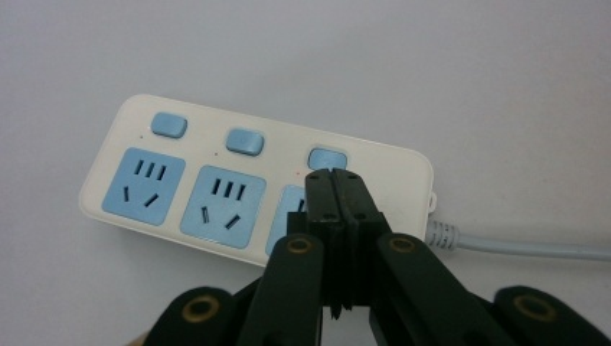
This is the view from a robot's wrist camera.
Operator: For the spot at pixel (273, 82) and the power strip at (251, 188), which is farther from the camera?
Robot: the spot at pixel (273, 82)
Operator: Please report the distance between the lens and the spot at pixel (104, 276). Roughly is fine.
Robot: about 169 millimetres
Operator: Which of the two, the spot at pixel (384, 232) or the spot at pixel (87, 319), is further from the camera?
Robot: the spot at pixel (87, 319)
Operator: What's the straight distance from the spot at pixel (28, 218) over to the spot at pixel (273, 82)? Roughly is fine.
Robot: about 166 millimetres
Operator: Please tell me the depth of the spot at pixel (28, 218) as seen from the camera. Roughly is fine.
Robot: about 182 millimetres
Operator: Measure the straight-line distance from the power strip at (251, 188) to the spot at pixel (384, 232). Roughly is fine.
Robot: about 83 millimetres
Operator: How far is the spot at pixel (182, 245) from me, looking through this camera? Roughly is fine.
Robot: about 172 millimetres
